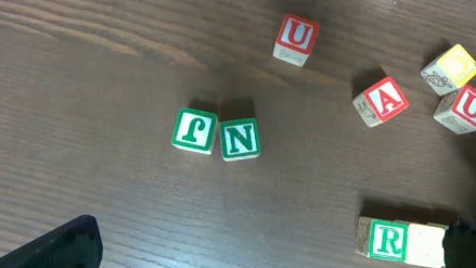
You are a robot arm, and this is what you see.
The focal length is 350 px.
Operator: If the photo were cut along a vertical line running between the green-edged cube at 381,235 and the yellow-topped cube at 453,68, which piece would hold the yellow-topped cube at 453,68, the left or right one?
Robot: Right
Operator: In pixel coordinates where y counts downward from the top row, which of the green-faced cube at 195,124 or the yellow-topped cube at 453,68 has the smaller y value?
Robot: The yellow-topped cube
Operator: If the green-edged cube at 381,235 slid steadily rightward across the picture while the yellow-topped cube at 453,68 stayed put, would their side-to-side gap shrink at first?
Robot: Yes
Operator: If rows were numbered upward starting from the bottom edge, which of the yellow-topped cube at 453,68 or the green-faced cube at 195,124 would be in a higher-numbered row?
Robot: The yellow-topped cube
